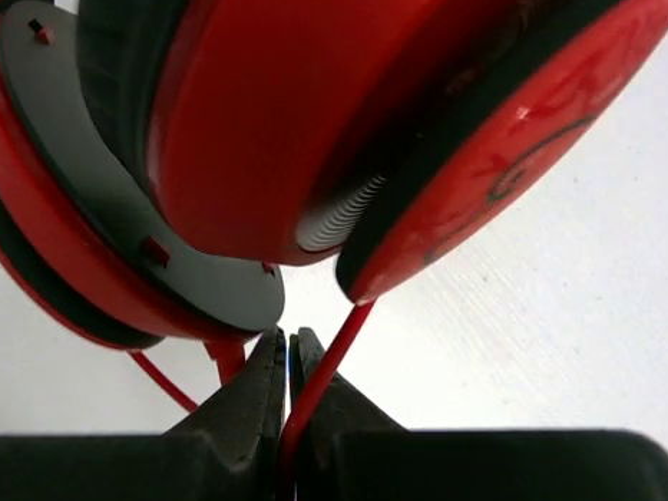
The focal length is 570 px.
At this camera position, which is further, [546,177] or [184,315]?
[546,177]

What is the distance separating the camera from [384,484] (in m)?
0.032

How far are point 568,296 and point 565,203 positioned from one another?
73 millimetres

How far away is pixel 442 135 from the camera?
2.69 inches

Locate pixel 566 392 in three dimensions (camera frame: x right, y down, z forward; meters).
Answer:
(0.176, 0.108, 0.439)

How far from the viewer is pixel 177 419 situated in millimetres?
393

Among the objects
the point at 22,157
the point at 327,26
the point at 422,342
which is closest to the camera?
the point at 327,26

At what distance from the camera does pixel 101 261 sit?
0.095 meters

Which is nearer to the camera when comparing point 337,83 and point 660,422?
point 337,83

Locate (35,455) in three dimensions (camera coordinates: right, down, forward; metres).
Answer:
(-0.018, 0.012, 0.032)

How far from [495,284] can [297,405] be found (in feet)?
1.226

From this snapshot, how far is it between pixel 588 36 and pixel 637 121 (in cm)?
46.7

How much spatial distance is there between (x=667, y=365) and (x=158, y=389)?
1.274 ft

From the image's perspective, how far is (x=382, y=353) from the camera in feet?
1.382

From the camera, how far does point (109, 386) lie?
38.8 centimetres

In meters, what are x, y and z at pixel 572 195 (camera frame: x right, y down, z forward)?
(0.188, -0.043, 0.457)

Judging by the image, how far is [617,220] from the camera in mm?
461

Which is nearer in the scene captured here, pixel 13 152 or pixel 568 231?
pixel 13 152

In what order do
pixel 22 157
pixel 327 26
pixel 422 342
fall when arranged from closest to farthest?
1. pixel 327 26
2. pixel 22 157
3. pixel 422 342

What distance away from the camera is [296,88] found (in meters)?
0.067

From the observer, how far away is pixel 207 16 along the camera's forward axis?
0.062 m

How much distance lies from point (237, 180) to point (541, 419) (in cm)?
41.9
